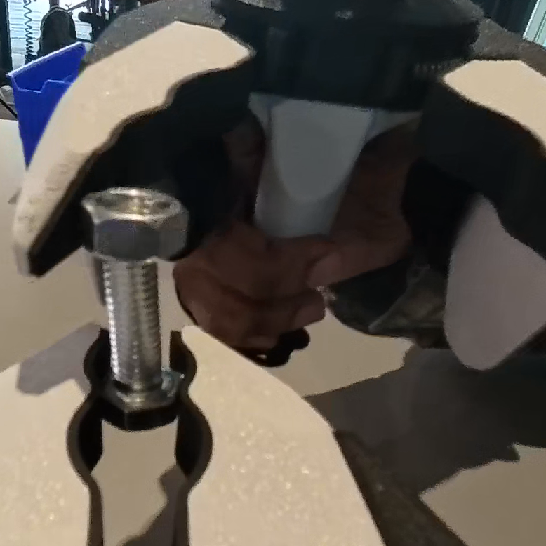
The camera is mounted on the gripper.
[request] Tell me if the spot at 86,24 is farther away than the spot at 510,229. Answer in JSON.
[reply] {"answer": true}
[request] So how far away from us is the spot at 224,330 in this picture? Report lengths in centimeters. Answer in JSON.
[reply] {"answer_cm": 20.9}
[request] distance from camera to the spot at 538,381? Report lengths in centimeters. Answer in JSON.
[reply] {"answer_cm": 38.7}
[request] For the log: distance between the spot at 86,24 and the spot at 538,381? Report lengths in centimeters. Answer in JSON.
[reply] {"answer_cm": 549.4}
[request] Need depth of the spot at 475,180 from the camera. Report lengths in centimeters. Answer in JSON.
[reply] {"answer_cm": 14.5}
[request] Where along the depth axis is the spot at 8,295, counting from the camera? Report lengths in centimeters. Answer in JSON.
[reply] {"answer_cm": 35.8}
[request] What distance is the spot at 57,310 from the camera at? Report lengths in centimeters. Answer in JSON.
[reply] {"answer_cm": 35.4}
